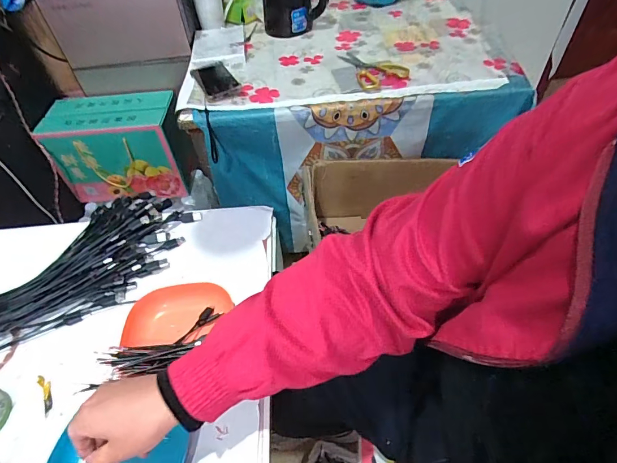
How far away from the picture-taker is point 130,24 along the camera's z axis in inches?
34.92

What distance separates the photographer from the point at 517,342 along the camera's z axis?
9.64 inches

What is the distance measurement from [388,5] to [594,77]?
101.5cm

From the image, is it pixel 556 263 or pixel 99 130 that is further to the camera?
pixel 99 130

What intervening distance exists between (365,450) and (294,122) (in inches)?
24.07

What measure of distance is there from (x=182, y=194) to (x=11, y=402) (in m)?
0.696

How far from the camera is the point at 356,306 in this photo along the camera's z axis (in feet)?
1.181

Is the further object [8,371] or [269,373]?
[8,371]

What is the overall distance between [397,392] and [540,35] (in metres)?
1.360

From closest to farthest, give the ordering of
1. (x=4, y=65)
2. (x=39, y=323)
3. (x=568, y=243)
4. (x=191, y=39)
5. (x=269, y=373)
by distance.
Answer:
(x=568, y=243) → (x=269, y=373) → (x=39, y=323) → (x=4, y=65) → (x=191, y=39)

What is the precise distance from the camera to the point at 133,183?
1.026 meters

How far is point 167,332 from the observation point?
1.600 feet

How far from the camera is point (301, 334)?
1.134 feet

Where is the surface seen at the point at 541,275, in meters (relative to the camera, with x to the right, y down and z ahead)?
(0.138, 0.026, 0.233)

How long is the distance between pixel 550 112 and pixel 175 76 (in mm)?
940

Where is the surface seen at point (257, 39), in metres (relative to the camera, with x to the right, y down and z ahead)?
(-0.135, -0.502, 1.011)

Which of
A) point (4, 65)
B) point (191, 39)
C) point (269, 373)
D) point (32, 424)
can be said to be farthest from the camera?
point (191, 39)

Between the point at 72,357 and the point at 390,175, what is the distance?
712 millimetres

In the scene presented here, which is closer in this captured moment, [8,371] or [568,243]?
[568,243]

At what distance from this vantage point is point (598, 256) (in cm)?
19.3

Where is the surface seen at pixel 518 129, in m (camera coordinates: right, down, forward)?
(0.141, -0.069, 0.267)

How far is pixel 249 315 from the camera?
1.179ft

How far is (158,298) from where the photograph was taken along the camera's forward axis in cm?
49.0
